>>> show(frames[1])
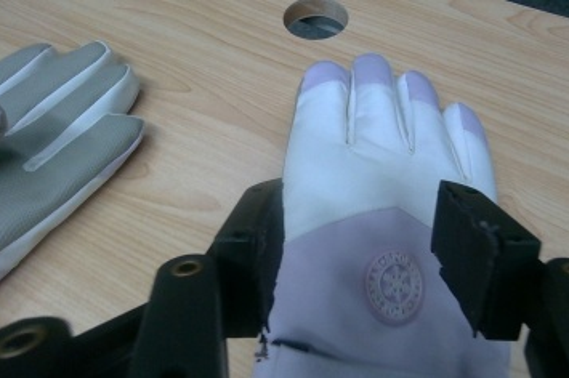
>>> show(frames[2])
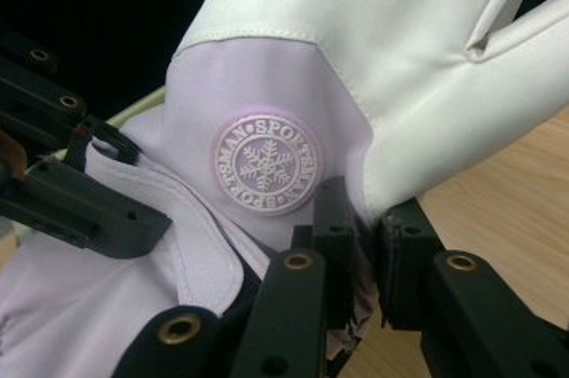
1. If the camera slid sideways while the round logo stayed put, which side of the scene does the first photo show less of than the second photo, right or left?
right
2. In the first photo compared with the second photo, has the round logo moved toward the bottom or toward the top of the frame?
toward the bottom
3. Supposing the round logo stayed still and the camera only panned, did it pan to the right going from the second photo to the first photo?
no
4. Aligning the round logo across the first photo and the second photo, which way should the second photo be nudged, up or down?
down
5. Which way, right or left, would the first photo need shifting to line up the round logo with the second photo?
left
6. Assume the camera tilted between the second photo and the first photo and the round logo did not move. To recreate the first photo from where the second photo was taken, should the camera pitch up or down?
up
